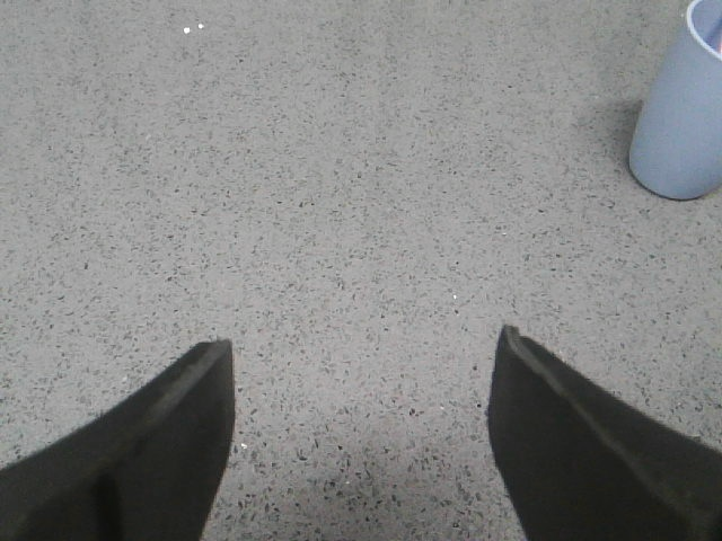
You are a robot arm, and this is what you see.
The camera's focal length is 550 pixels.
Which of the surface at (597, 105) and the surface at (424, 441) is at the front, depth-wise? the surface at (424, 441)
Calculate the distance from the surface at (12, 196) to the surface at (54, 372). 13 centimetres
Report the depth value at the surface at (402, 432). 27 centimetres
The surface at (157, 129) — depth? 38 centimetres
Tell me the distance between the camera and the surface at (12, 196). 34 centimetres
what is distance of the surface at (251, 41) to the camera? 44 centimetres
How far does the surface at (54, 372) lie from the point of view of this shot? 28 centimetres
